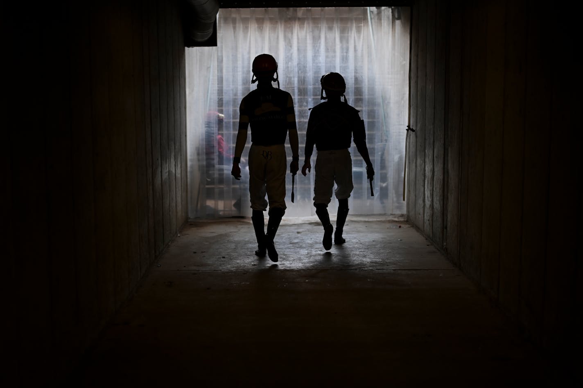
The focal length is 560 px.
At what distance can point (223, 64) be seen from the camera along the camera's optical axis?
6.41 m

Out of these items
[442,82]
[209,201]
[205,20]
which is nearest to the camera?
[442,82]

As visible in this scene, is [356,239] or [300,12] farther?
[300,12]

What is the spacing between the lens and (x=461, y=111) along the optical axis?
3.98 metres

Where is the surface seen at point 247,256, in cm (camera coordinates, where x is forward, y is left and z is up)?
(468, 37, -52)

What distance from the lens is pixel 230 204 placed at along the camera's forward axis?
21.7 ft

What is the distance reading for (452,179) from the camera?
431 cm

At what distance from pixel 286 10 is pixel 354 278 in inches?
145

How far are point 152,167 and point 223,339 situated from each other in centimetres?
186

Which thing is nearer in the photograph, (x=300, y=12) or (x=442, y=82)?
(x=442, y=82)

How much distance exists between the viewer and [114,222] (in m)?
3.07

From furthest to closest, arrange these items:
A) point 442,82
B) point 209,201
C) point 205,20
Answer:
point 209,201 → point 205,20 → point 442,82

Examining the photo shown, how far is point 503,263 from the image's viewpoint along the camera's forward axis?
3098mm

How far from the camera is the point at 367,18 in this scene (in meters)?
6.40

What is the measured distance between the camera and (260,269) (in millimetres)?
4227

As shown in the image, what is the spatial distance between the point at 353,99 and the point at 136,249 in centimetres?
361

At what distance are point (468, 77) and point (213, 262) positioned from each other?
2361mm

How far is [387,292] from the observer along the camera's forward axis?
3617 mm

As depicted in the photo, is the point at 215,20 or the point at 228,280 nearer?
the point at 228,280

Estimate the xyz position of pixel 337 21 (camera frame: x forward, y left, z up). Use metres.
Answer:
(6.41, -0.53, 1.99)

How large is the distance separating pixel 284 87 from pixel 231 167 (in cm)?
113

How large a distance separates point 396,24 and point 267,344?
4.73 meters

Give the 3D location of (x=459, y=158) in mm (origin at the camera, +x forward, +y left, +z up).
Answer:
(4086, -1227, 264)
